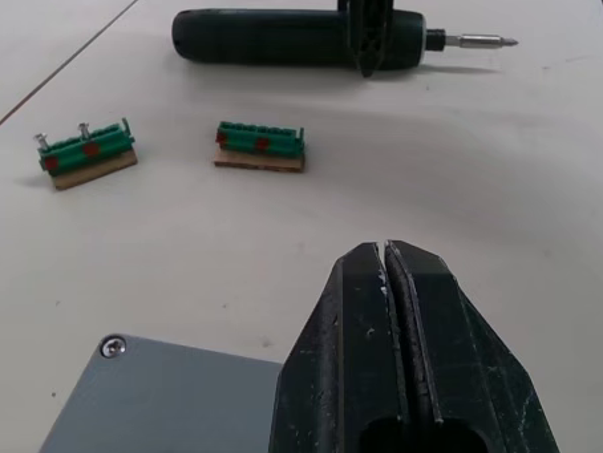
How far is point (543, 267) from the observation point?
9.61 inches

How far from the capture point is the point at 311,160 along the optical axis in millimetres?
296

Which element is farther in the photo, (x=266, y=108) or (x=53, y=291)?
(x=266, y=108)

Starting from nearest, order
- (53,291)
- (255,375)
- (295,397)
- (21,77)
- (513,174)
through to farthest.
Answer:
(295,397), (255,375), (53,291), (513,174), (21,77)

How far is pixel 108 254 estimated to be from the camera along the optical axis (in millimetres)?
251

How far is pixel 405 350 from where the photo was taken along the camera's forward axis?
6.8cm

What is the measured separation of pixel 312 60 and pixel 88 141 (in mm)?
155

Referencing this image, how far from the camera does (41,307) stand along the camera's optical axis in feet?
0.756

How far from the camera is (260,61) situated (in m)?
0.359

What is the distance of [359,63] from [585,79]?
170 millimetres

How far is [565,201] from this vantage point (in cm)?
27.6

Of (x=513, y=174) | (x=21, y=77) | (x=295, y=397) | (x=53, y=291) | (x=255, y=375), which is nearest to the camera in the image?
(x=295, y=397)

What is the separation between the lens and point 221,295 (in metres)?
0.234

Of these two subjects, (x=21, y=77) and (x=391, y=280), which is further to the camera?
(x=21, y=77)

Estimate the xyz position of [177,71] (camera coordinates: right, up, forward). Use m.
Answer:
(-0.085, 0.106, 0.362)

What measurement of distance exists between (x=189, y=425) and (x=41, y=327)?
0.117 metres

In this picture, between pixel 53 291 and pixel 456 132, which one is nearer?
pixel 53 291

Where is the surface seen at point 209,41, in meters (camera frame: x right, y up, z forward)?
(-0.061, 0.123, 0.350)

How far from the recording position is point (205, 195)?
0.909 ft

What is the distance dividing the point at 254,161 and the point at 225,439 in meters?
0.179

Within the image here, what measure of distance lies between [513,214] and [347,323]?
22.6 cm

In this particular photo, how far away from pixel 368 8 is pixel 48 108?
20.7 centimetres

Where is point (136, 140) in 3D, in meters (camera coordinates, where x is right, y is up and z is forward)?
(-0.096, 0.050, 0.309)
